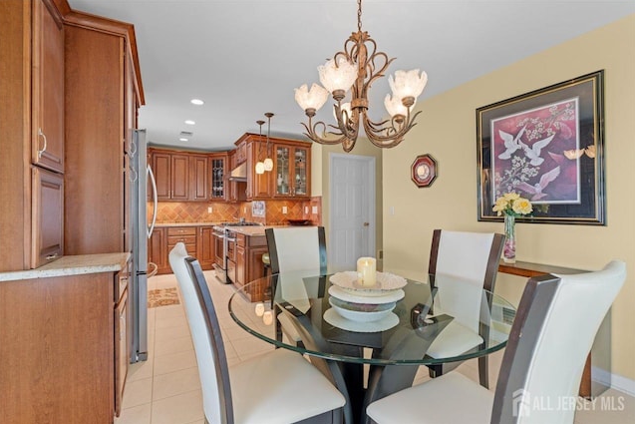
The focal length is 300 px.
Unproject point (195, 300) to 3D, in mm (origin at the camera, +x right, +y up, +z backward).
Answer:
(-387, -282, -969)

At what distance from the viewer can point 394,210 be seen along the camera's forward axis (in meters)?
3.85

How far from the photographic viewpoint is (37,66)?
1.39m

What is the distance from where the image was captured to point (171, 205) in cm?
590

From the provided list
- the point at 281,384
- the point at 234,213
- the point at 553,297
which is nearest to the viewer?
the point at 553,297

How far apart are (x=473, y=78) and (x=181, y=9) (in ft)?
8.22

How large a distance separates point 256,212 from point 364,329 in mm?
4576

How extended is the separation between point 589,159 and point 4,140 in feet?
11.0

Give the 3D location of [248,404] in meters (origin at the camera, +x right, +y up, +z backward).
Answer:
(-0.25, -0.69, -1.10)

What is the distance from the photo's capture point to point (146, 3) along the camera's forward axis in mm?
1841

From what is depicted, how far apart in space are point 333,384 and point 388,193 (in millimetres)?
2979

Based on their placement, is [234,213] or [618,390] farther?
[234,213]

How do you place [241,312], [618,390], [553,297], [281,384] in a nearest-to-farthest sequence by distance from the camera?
[553,297]
[281,384]
[241,312]
[618,390]

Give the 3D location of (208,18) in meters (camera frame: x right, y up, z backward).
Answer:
(-0.71, 1.26, -1.98)

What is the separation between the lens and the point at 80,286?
4.85 feet

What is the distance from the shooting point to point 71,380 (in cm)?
147

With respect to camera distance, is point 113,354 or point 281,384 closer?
point 281,384

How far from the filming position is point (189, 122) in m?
4.27

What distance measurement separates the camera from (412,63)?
260 cm

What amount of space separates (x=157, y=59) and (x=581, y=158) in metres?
3.33

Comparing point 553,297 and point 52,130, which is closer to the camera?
point 553,297

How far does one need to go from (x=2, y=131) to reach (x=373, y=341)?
1802mm

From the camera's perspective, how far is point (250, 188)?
4.81 metres
